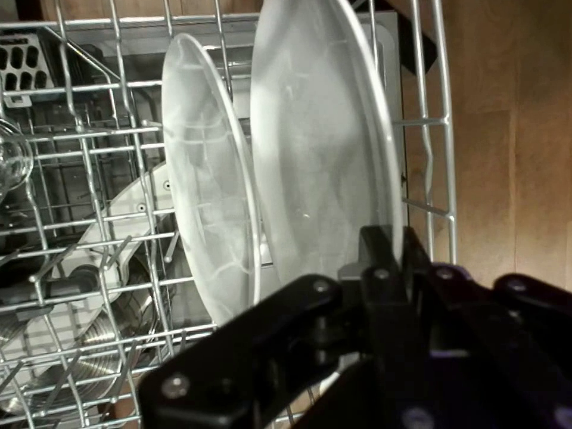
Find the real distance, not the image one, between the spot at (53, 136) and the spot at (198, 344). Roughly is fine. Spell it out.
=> Thirty-three centimetres.
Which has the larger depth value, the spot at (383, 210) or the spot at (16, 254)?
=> The spot at (16, 254).
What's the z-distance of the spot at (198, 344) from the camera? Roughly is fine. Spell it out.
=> Ten centimetres.
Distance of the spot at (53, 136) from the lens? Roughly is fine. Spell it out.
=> Thirty-six centimetres.
